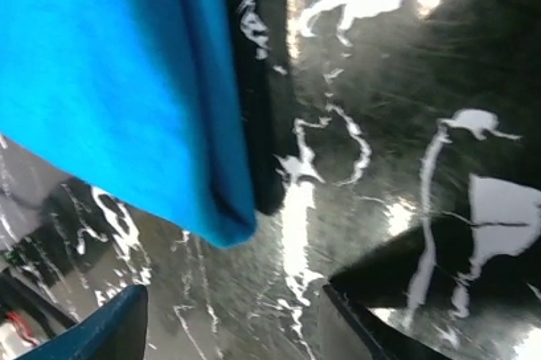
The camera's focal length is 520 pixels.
Query: How far is it, along the gripper's heading, from the fingertips to the blue cloth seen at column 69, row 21? (Unit: millimeters) Roughly is fine. Return JSON.
Result: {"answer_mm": 33}
Query: How far left/right must the TCP travel to sit in line with the blue cloth? (Unit: millimeters) Roughly is fine. Return JSON. Positive means right.
Result: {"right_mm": -38}
